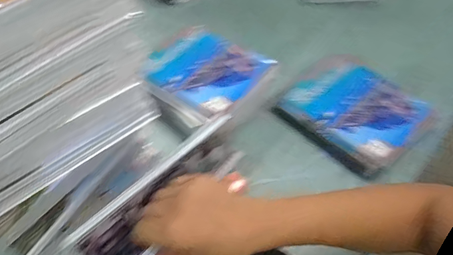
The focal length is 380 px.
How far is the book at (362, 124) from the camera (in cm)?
60.6
